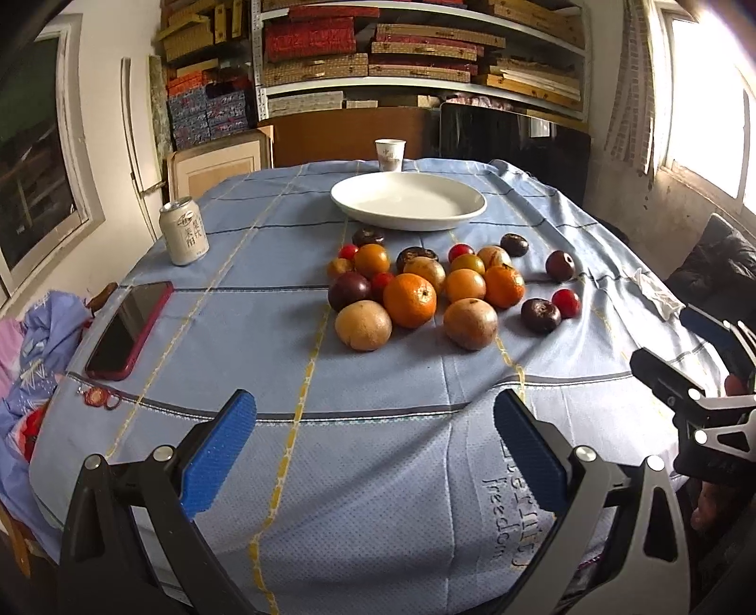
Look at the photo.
Operator: Which sits closer to the camera, the paper cup at (390, 150) or the orange at (408, 295), in this frame?
Robot: The orange.
Operator: Verify: width of the tan fruit at (363, 323) > 2 centimetres?
Robot: Yep.
Operator: Would a ruler show the orange at (408, 295) as wider than 7 centimetres?
Robot: Nope.
Operator: How far away does the drink can at (182, 227) sit from the point where this was shot (centimetres)? A rough figure will do. Say it as you would aloud.
Robot: Thirty-three centimetres.
